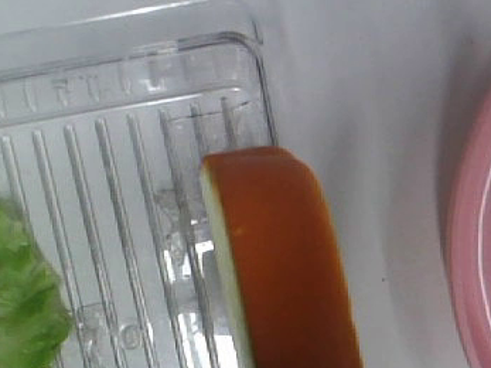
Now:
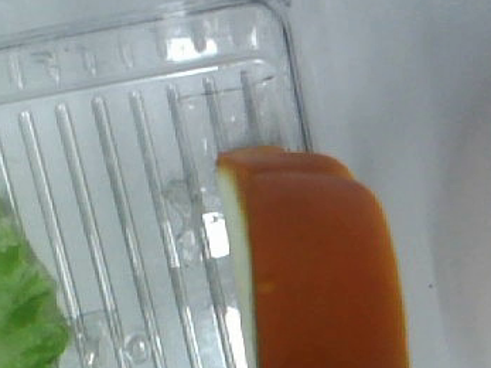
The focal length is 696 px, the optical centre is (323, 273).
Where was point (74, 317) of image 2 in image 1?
[75, 309]
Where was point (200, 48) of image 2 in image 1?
[187, 79]
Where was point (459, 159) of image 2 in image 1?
[405, 171]
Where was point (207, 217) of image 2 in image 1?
[192, 222]
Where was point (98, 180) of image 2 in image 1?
[99, 189]
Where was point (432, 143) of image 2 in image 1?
[382, 158]
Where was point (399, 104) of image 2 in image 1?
[355, 125]
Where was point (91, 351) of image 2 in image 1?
[89, 339]
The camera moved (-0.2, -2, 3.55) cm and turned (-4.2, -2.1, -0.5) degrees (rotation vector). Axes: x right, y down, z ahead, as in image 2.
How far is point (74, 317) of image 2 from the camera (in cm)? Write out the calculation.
Match in image 1: (75, 309)
Lens distortion: small
Without the rotation = (75, 309) rotated by (4.2, 2.1, 0.5) degrees = (104, 256)
Disparity in y = 256 − 317 = -61 px
Pixels from centre = 256 − 273 = -17 px
Depth = (focal length × move down − pixels from centre × move ahead) ÷ disparity = (696 × (-2) − (-17) × 3.55) ÷ (-61) = (-1392 − (-60.35)) ÷ (-61) = -1331.65 ÷ (-61) = 21.8 cm
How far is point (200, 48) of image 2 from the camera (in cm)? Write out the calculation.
Match in image 1: (187, 79)
Lens distortion: small
Without the rotation = (187, 79) rotated by (4.2, 2.1, 0.5) degrees = (212, 23)
Disparity in y = 23 − 48 = -25 px
Pixels from centre = 23 − 273 = -250 px
Depth = (focal length × move down − pixels from centre × move ahead) ÷ disparity = (696 × (-2) − (-250) × 3.55) ÷ (-25) = (-1392 − (-887.5)) ÷ (-25) = -504.5 ÷ (-25) = 20.2 cm
